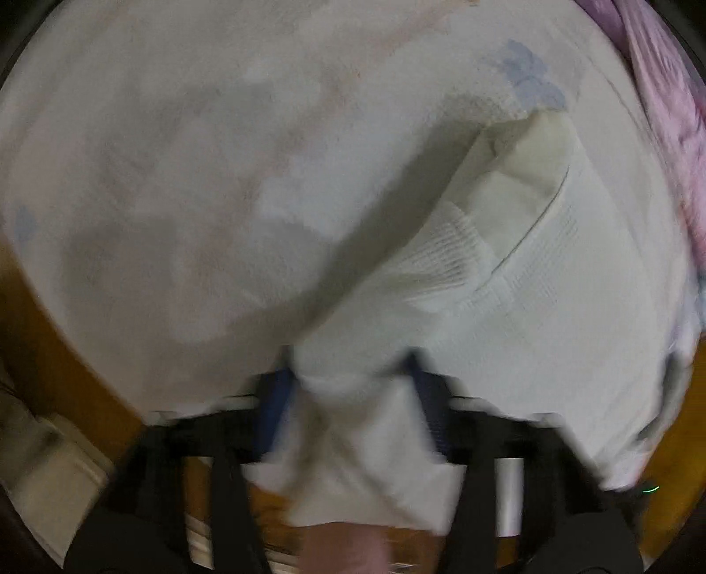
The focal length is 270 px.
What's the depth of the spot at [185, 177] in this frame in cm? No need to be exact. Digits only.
9
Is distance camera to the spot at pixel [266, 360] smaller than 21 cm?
yes
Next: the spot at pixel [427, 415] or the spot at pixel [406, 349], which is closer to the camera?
spot at pixel [427, 415]
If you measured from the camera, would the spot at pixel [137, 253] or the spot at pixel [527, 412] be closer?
spot at pixel [137, 253]
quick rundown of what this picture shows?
A wrist-camera view of a dark two-fingered gripper over a crumpled white textured cloth on a pale, faintly patterned surface, with pinkish fabric at the upper right.
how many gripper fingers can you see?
two
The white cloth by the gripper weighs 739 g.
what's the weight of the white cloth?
739 g
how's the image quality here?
It's dim and fairly soft, with the gripper fingers blurry.
